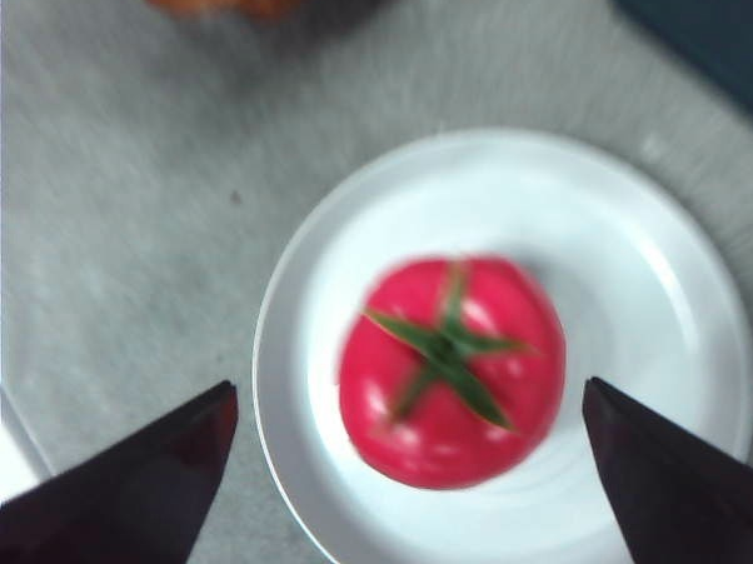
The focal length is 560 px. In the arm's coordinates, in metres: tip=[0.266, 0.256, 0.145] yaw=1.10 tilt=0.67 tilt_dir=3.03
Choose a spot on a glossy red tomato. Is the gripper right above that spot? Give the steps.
Glossy red tomato: at (450, 370)
Spot straight below the gripper: (456, 400)
Offset right in the image ≈ -0.001 m
Offset up in the image ≈ 0.008 m
Image right, in the arm's axes = (cos(yaw), sin(yaw)) = (cos(1.10), sin(1.10)) = (0.454, 0.891)
Image up, in the arm's axes = (-sin(yaw), cos(yaw)) = (-0.891, 0.454)
Move = offset right × image right + offset up × image up = -0.001 × (0.454, 0.891) + 0.008 × (-0.891, 0.454) = (-0.008, 0.003) m
Target = tip + move = (0.266, 0.256) + (-0.008, 0.003) = (0.258, 0.259) m
Length of the move = √((-0.008)² + 0.003²) = 0.009 m
Lined up (within 0.02 m)? 0.009 < 0.02, so yes
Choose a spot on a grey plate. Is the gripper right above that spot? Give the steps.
Grey plate: at (663, 276)
Spot straight below the gripper: (456, 400)
Offset right in the image ≈ 0.070 m
Offset up in the image ≈ 0.047 m
Image right, in the arm's axes = (cos(yaw), sin(yaw)) = (cos(1.10), sin(1.10)) = (0.454, 0.891)
Image up, in the arm's axes = (-sin(yaw), cos(yaw)) = (-0.891, 0.454)
Move = offset right × image right + offset up × image up = 0.070 × (0.454, 0.891) + 0.047 × (-0.891, 0.454) = (-0.010, 0.084) m
Target = tip + move = (0.266, 0.256) + (-0.010, 0.084) = (0.256, 0.340) m
Length of the move = √((-0.010)² + 0.084²) = 0.085 m
Lined up (within 0.02 m)? 0.085 ≥ 0.02, so no
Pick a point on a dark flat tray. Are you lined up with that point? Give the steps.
Dark flat tray: at (726, 26)
Spot straight below the gripper: (456, 400)
Offset right in the image ≈ 0.102 m
Offset up in the image ≈ 0.148 m
Image right, in the arm's axes = (cos(yaw), sin(yaw)) = (cos(1.10), sin(1.10)) = (0.454, 0.891)
Image up, in the arm's axes = (-sin(yaw), cos(yaw)) = (-0.891, 0.454)
Move = offset right × image right + offset up × image up = 0.102 × (0.454, 0.891) + 0.148 × (-0.891, 0.454) = (-0.086, 0.158) m
Target = tip + move = (0.266, 0.256) + (-0.086, 0.158) = (0.180, 0.414) m
Length of the move = √((-0.086)² + 0.158²) = 0.180 m
Lined up (within 0.02 m)? 0.180 ≥ 0.02, so no
